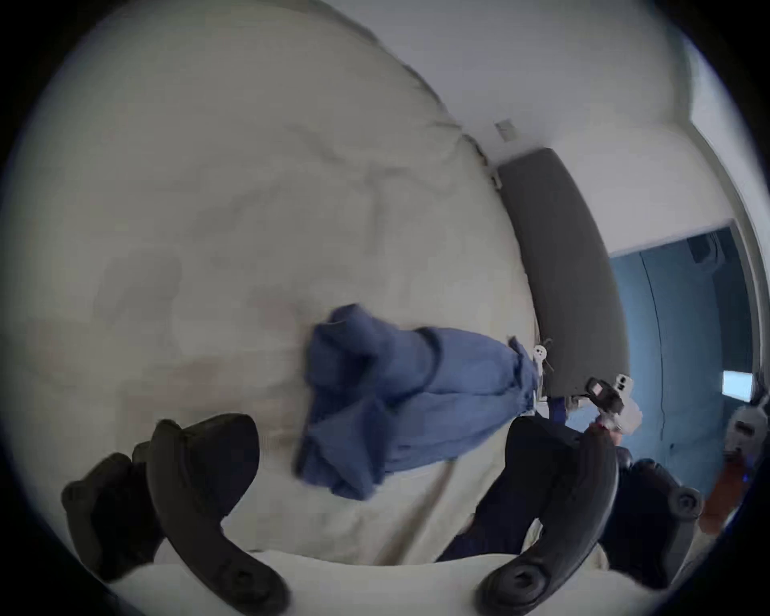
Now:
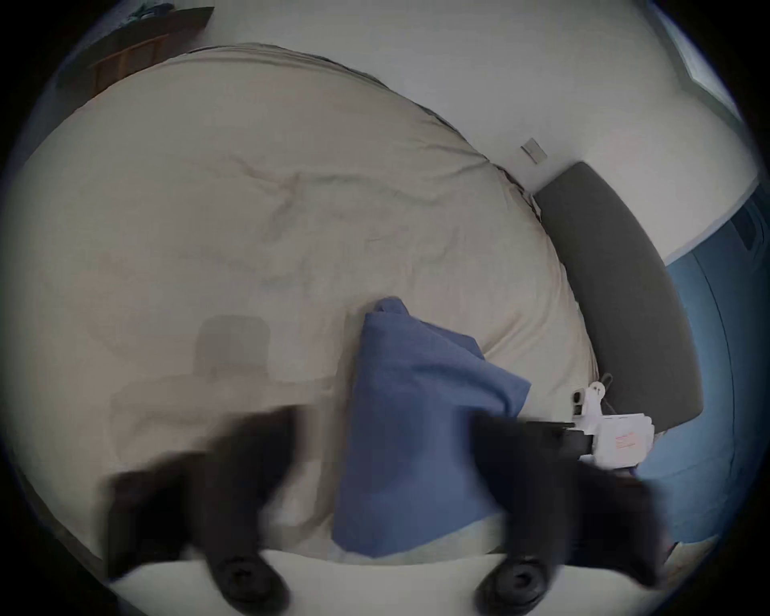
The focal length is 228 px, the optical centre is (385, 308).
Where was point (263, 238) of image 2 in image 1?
[357, 250]
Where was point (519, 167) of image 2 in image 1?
[488, 140]
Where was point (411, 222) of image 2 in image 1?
[436, 221]
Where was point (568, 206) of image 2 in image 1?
[529, 187]
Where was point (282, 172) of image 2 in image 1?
[345, 164]
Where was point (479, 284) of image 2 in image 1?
[474, 273]
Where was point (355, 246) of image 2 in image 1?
[413, 252]
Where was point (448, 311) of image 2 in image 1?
[462, 301]
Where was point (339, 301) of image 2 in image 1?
[415, 306]
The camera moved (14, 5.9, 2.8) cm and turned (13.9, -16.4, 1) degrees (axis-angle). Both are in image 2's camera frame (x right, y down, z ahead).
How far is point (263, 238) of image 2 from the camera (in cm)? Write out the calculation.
In image 1: (357, 250)
Lens distortion: too large to triangulate
Depth by eye: about 17.6 cm
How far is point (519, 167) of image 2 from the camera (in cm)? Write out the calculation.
In image 1: (488, 140)
Lens distortion: too large to triangulate
Depth by eye: about 105.5 cm
